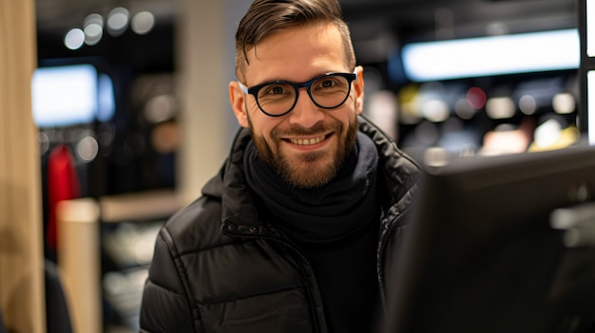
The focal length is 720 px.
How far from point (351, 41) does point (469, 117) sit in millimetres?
7481

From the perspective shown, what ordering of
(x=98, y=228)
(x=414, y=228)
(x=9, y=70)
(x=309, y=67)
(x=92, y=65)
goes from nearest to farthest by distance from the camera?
(x=414, y=228) < (x=309, y=67) < (x=9, y=70) < (x=98, y=228) < (x=92, y=65)

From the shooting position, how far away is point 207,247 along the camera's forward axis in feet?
5.19

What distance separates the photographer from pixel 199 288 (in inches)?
60.6

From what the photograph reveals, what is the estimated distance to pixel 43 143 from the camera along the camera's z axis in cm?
863

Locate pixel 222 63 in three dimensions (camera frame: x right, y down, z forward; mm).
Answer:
(-624, -867, 6047)

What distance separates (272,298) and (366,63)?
30.5 ft

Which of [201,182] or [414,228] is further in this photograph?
[201,182]

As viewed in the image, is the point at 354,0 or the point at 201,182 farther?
the point at 354,0

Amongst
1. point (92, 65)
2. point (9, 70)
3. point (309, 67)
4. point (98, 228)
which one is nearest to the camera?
point (309, 67)

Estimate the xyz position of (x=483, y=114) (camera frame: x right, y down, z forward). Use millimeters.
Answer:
(2201, -619, 8562)

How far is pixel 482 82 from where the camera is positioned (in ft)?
28.2

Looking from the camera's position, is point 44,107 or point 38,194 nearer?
point 38,194

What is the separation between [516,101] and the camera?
829 cm

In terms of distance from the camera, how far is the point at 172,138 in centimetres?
919

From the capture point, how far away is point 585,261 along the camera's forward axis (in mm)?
904

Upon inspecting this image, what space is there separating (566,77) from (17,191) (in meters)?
6.93

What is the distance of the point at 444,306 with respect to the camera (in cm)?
75

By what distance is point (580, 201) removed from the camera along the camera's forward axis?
0.83 metres

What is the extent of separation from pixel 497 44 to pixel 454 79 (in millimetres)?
648

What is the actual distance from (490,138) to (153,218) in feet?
11.1

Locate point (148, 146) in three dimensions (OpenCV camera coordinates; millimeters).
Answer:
(-2122, -285, 10312)

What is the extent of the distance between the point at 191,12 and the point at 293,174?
4.99 m
